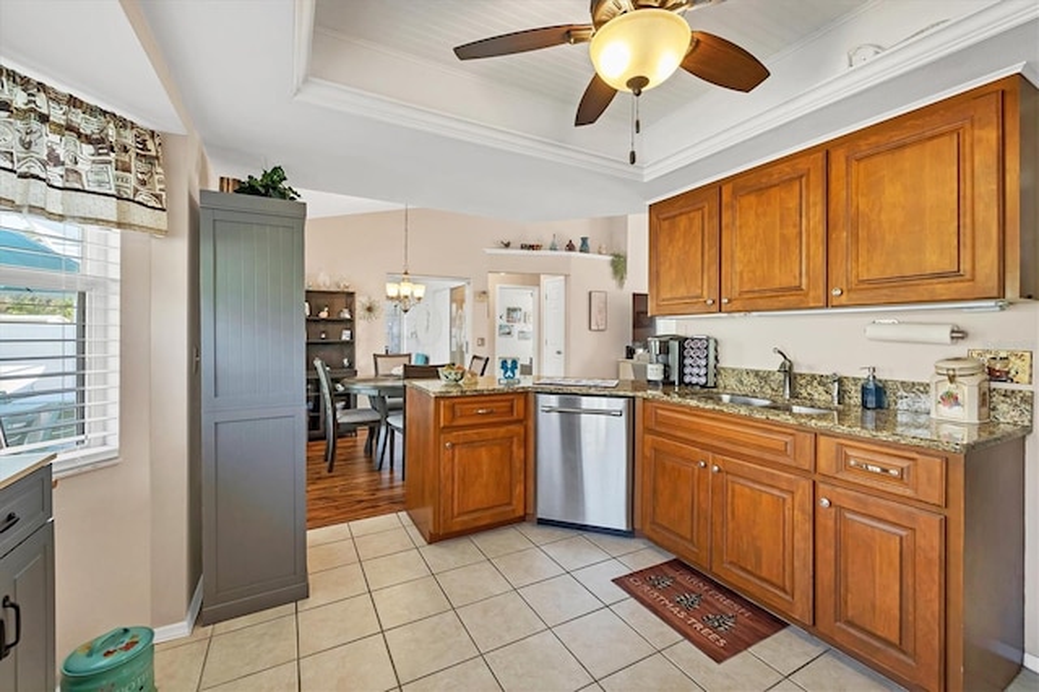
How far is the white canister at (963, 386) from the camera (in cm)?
173.3
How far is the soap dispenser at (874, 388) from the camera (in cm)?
211.7
